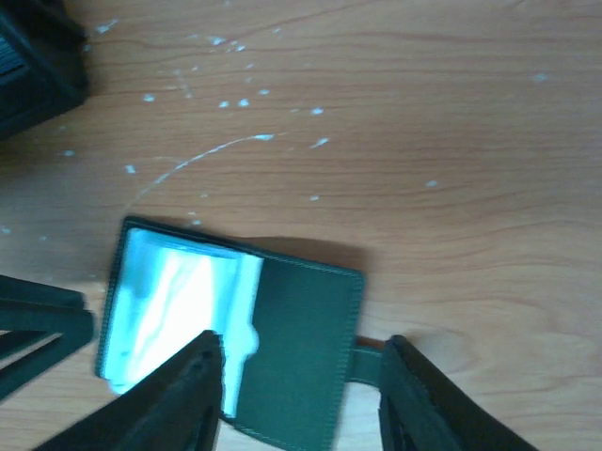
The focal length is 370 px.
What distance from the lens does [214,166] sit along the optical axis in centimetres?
22.3

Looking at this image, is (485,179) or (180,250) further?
(180,250)

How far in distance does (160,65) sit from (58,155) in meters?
0.093

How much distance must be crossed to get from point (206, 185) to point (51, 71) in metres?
0.101

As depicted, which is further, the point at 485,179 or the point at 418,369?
the point at 485,179

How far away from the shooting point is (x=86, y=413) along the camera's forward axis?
9.37 inches

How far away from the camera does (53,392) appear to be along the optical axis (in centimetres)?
24.3

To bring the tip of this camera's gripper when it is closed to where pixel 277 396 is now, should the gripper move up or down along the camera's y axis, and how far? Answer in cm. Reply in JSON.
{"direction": "down", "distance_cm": 6.4}

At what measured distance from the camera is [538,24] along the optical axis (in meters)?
0.189

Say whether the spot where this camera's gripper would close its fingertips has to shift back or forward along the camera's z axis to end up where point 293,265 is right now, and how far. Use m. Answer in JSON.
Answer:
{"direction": "forward", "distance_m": 0.109}

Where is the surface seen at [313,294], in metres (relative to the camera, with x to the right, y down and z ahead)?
(0.007, 0.039, 0.201)

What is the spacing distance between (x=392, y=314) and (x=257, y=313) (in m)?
0.075

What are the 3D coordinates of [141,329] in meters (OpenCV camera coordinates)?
(-0.094, 0.063, 0.217)

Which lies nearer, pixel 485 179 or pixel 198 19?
pixel 485 179

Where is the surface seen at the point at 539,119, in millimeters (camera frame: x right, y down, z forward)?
(123, -54, 188)

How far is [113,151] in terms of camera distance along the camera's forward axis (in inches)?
9.34

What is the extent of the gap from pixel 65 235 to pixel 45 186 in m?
0.037

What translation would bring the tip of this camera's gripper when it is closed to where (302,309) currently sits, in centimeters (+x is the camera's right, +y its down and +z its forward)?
(-0.1, 1.5, 10.7)

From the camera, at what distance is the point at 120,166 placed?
0.774 feet

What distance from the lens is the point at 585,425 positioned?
18.2cm

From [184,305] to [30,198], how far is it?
140mm

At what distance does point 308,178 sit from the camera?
0.694 feet

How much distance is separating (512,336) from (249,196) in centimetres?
16.1

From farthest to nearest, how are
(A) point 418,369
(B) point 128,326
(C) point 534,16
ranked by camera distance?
(B) point 128,326, (C) point 534,16, (A) point 418,369

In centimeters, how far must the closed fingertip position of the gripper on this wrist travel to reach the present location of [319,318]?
10.7

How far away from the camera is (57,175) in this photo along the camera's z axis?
0.805 feet

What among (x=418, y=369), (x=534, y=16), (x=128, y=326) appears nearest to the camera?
(x=418, y=369)
